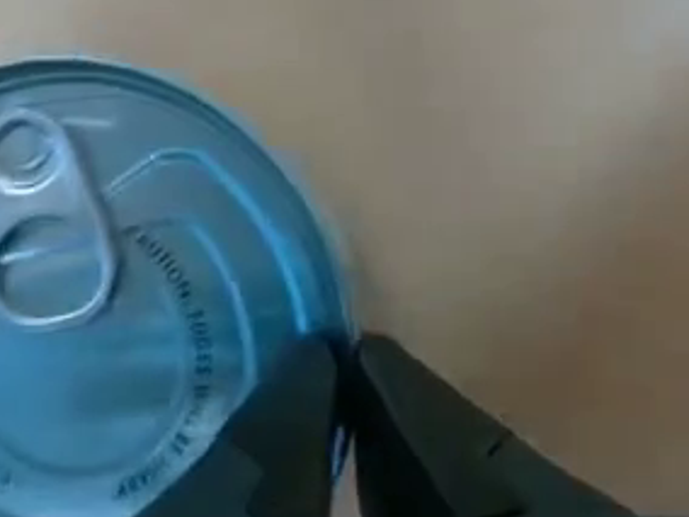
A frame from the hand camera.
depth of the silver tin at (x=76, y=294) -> 10.7cm
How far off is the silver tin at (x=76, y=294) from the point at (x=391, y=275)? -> 4.6cm
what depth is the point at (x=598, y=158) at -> 11.3cm
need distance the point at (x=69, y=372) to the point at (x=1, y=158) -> 3.2cm
